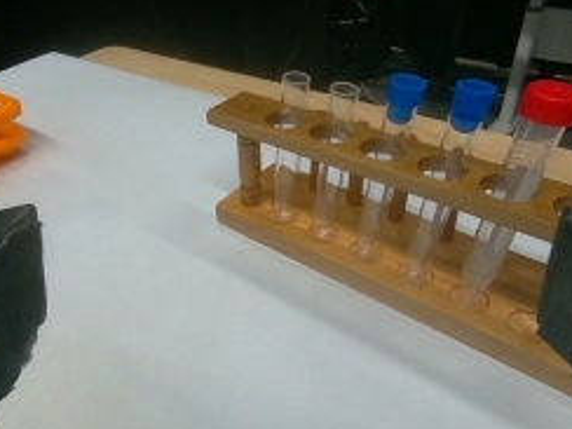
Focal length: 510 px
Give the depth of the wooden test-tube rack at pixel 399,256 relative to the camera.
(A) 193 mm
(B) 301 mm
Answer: B
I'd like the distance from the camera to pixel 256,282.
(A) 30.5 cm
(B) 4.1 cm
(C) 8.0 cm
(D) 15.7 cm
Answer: A
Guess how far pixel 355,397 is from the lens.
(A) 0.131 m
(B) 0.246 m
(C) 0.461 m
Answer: B
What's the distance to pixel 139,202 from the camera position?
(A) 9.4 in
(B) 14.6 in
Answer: B
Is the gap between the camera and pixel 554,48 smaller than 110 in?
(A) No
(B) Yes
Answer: B
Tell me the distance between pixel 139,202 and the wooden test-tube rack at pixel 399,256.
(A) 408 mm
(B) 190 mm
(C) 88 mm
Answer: B
